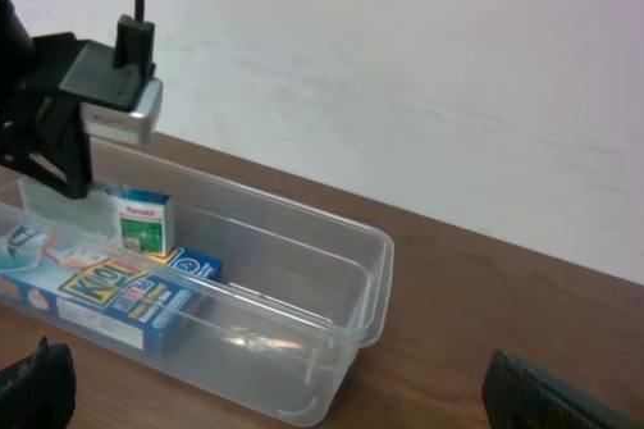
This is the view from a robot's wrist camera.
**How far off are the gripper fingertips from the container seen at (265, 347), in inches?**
6.1

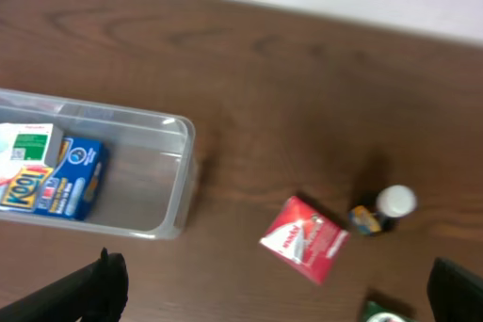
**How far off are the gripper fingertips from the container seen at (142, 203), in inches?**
13.5

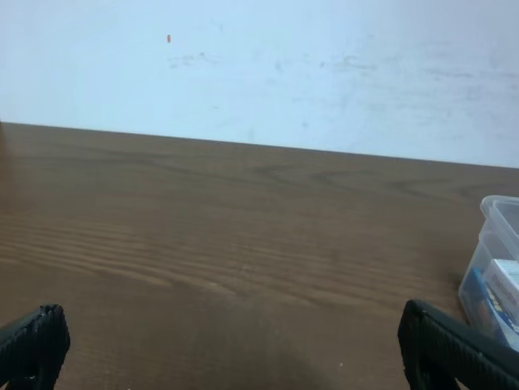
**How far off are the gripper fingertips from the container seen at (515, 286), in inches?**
11.0

